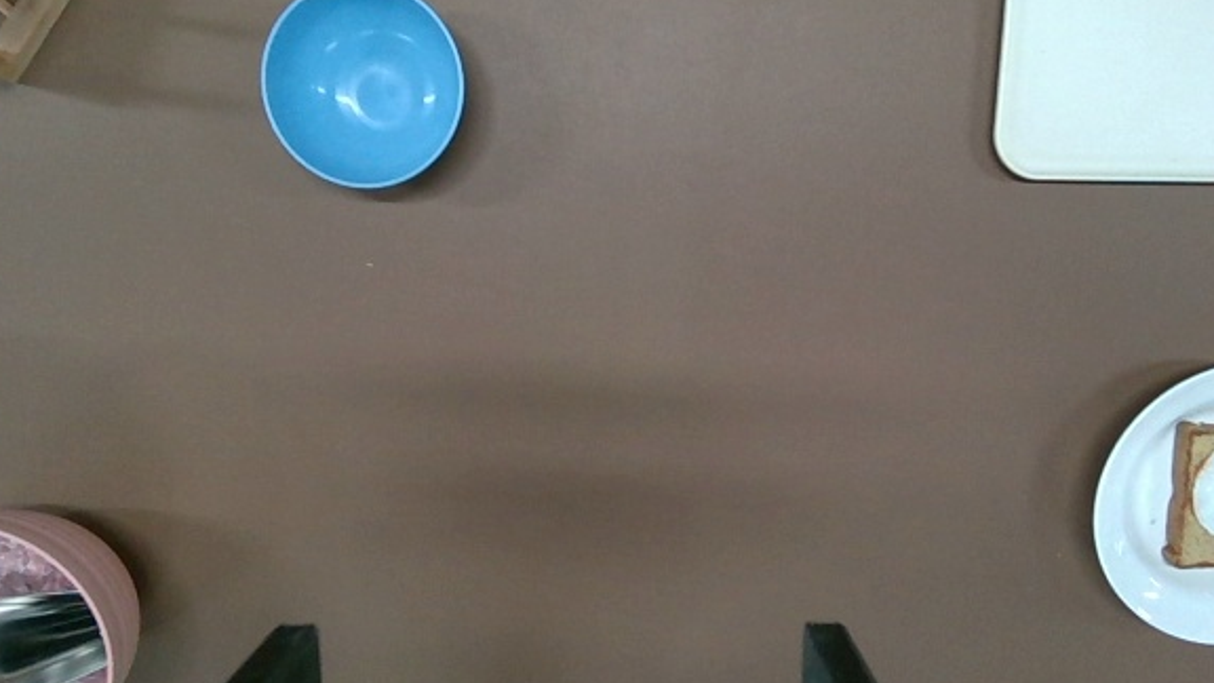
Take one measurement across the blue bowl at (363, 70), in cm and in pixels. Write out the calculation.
True size ≈ 13.1 cm
Edge pixels: (262, 82), (462, 82)
Size in pixels = 462 - 262 = 200 px
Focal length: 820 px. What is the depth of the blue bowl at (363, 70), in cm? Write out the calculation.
Distance from the camera = focal length · true size / size in pixels = 820 · 13.1 / 200 = 53.7 cm
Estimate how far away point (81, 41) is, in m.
0.586
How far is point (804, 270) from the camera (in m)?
0.607
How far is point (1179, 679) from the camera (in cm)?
65.7
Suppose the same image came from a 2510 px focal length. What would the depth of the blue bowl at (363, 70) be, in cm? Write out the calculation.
Distance from the camera = focal length · true size / size in pixels = 2510 · 13.1 / 200 = 164.4 cm
